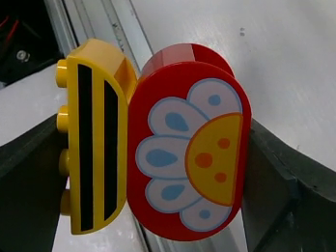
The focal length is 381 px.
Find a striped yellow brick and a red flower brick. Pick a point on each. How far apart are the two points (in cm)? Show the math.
Striped yellow brick: at (95, 148), depth ≈ 11.8 cm
Red flower brick: at (187, 143), depth ≈ 11.8 cm
Gap across the image ≈ 2.9 cm
Depth gap = 11.8 - 11.8 = 0.0 cm
Straight-line distance = sqrt(gap across the image^2 + depth gap^2) = sqrt(2.9^2 + 0.0^2) = 2.9 cm
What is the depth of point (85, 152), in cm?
11.8
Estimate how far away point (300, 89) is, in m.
0.318
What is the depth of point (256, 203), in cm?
10.7
